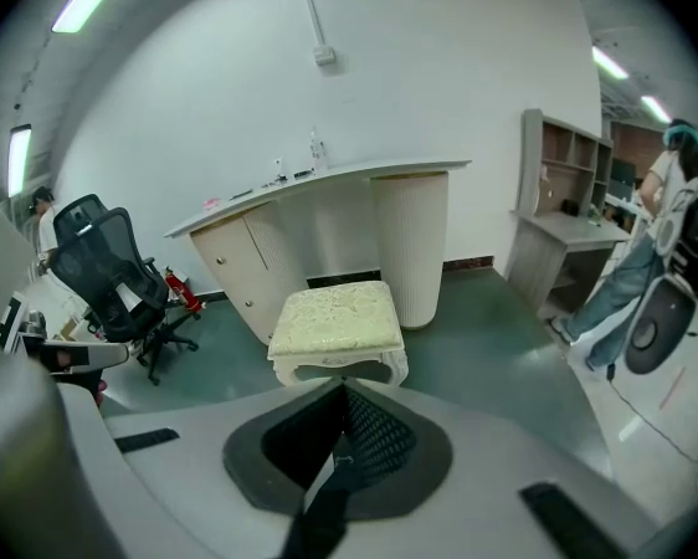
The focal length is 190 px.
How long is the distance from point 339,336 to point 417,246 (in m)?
0.42

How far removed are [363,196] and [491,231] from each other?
0.84 m

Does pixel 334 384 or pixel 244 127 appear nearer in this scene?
pixel 334 384

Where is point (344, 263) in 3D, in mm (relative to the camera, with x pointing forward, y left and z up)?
(1224, 28, 102)

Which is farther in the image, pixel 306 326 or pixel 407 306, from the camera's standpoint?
pixel 407 306

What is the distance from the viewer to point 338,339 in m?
0.44

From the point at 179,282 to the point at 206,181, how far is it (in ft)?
3.16

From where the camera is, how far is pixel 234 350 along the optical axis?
101.9cm

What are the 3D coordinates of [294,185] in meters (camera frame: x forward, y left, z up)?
(0.501, 0.154, 0.272)

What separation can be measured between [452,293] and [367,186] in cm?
78.4

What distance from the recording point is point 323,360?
46.1 centimetres

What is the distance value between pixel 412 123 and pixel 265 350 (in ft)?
4.69

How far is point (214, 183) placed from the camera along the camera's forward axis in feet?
2.92

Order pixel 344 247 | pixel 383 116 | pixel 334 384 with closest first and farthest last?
pixel 334 384 < pixel 383 116 < pixel 344 247

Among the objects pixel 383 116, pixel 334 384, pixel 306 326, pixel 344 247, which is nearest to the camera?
pixel 334 384

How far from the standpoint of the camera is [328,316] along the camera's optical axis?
507 mm

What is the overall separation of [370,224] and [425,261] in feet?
1.58

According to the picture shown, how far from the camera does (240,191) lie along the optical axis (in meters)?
0.93

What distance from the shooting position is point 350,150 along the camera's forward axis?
0.83m

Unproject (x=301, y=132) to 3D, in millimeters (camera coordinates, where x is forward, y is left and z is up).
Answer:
(773, 226, 723)

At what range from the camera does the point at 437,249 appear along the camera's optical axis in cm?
66.7

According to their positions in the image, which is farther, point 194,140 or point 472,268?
point 472,268

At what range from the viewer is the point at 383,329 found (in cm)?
43.8
